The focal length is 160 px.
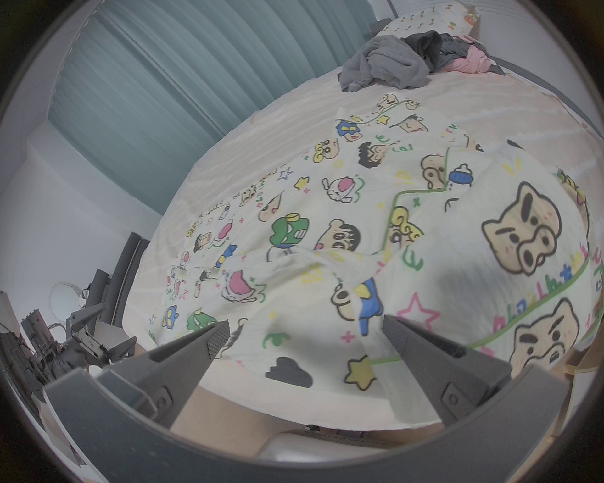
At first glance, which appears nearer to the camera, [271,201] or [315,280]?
[315,280]

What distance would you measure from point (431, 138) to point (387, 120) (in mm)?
93

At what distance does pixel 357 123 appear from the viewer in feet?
0.724

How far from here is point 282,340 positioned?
0.110m

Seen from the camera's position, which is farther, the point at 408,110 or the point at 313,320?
the point at 408,110

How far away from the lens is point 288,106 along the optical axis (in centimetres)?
52.8

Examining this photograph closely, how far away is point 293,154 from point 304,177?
0.299 feet

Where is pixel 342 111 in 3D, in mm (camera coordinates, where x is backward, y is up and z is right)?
(-229, 223, 70)

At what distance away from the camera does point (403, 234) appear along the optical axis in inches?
4.29

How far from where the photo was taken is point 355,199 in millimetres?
160

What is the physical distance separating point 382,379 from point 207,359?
92mm

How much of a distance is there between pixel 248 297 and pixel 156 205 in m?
2.610

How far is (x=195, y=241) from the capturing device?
0.319 m

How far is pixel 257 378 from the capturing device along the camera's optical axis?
0.386 ft

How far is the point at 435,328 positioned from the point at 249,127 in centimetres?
93.7

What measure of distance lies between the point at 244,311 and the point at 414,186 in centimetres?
20.0

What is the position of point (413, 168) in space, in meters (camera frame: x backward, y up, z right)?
(-0.130, 0.071, 0.108)

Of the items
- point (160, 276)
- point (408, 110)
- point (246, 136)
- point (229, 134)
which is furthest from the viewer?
point (229, 134)

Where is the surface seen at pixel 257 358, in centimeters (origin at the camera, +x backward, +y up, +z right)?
(-11.3, -9.5, -3.6)

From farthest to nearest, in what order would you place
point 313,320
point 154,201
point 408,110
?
1. point 154,201
2. point 408,110
3. point 313,320

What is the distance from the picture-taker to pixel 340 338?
3.76 inches

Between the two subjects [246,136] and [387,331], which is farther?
[246,136]

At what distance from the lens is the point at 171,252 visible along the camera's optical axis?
1.305ft
